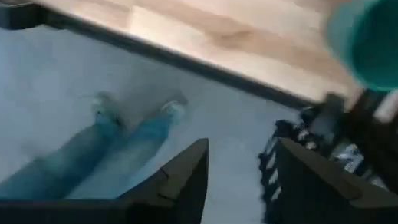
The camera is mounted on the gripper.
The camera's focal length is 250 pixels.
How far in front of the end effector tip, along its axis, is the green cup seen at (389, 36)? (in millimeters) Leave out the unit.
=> 182
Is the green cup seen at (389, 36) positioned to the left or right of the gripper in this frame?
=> right
